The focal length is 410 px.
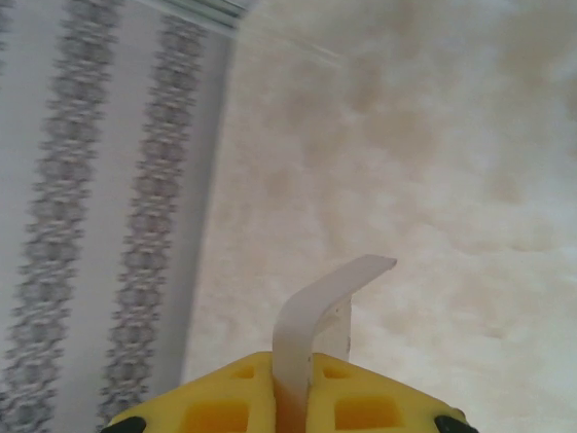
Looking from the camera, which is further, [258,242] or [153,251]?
[153,251]

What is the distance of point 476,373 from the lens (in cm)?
20.4

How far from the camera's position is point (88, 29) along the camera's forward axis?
1.957 feet

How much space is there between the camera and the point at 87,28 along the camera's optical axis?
0.596 meters

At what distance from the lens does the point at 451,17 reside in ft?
0.841

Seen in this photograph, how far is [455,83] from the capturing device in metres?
0.245

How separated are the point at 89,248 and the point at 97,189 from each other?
0.293 ft

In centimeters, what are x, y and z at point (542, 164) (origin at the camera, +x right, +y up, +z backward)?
(12.1, 2.5, -19.2)

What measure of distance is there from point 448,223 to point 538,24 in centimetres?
11.1

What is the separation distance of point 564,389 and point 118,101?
64.0 centimetres

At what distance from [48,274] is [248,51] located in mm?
432

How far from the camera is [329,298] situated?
0.295ft

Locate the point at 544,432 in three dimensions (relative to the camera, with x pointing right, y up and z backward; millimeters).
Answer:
(111, -94, -173)

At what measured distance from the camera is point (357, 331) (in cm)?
28.8

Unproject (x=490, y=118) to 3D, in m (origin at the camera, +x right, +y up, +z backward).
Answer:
(0.110, 0.053, -0.221)

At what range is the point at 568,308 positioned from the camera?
0.173 metres

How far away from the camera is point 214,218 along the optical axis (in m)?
0.595

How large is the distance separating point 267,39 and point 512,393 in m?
0.472

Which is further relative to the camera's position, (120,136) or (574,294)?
(120,136)

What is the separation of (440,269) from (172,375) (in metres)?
0.569

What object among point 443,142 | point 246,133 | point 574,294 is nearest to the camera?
point 574,294

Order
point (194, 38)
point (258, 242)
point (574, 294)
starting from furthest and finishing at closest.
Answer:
point (194, 38) > point (258, 242) > point (574, 294)

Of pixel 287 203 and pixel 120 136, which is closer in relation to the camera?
pixel 287 203
